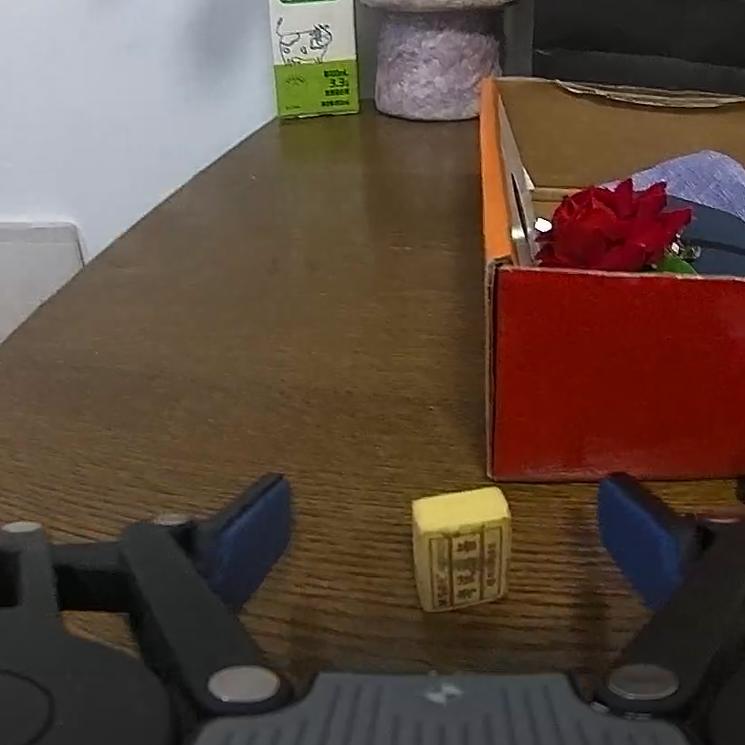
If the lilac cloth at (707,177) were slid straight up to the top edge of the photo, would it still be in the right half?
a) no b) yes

b

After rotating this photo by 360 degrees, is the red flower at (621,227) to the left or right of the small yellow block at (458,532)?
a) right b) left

a

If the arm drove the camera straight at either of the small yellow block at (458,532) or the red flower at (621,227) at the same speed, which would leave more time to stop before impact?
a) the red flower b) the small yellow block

a

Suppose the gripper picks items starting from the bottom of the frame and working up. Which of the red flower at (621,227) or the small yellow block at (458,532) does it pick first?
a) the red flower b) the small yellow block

b

